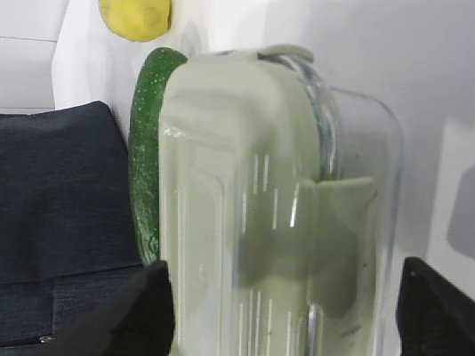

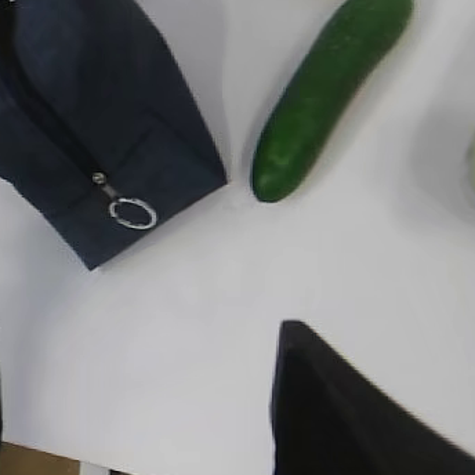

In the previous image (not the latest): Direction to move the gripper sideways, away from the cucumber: right.
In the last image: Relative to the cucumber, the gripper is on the left.
